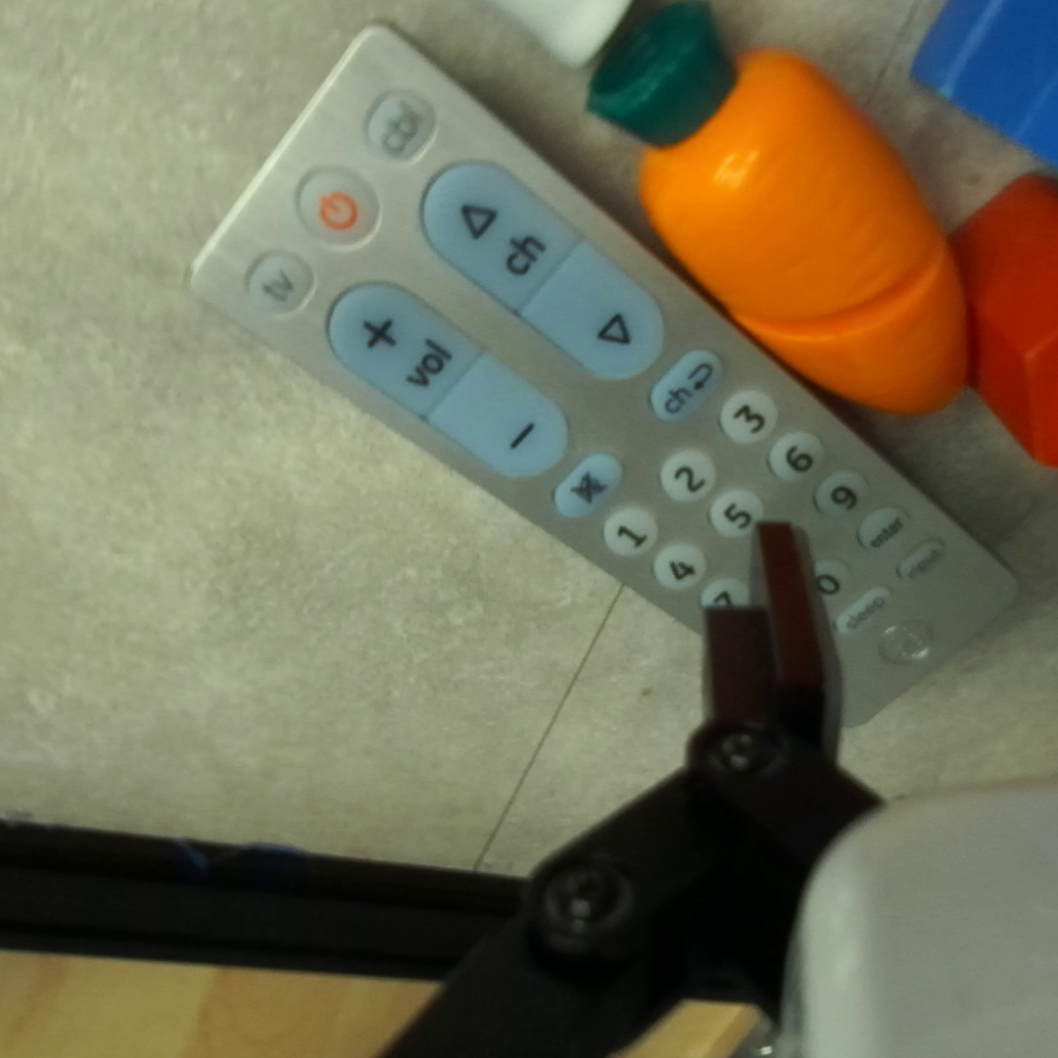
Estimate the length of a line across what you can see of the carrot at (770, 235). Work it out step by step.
Real span ≈ 3.2 cm
Opposite edges: (708, 291), (882, 136)
Span in the image = √((882 − 708)² + (291 − 136)²) = 233 px
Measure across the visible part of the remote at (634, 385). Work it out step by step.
Real span ≈ 4.7 cm
Opposite edges: (535, 523), (699, 296)
Span in the image = √((699 − 535)² + (523 − 296)²) = 280 px
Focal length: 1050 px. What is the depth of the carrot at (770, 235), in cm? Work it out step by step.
Distance = focal length × real span ÷ span in the image = 1050 × 3.2 ÷ 233 = 14.4 cm
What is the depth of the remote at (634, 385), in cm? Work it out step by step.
Distance = focal length × real span ÷ span in the image = 1050 × 4.7 ÷ 280 = 17.6 cm
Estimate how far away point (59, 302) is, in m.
0.17
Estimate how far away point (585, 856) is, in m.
0.10
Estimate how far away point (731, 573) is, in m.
0.19
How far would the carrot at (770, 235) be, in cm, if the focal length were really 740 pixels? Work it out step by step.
Distance = focal length × real span ÷ span in the image = 740 × 3.2 ÷ 233 = 10.2 cm
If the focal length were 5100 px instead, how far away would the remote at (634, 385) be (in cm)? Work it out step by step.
Distance = focal length × real span ÷ span in the image = 5100 × 4.7 ÷ 280 = 85.6 cm
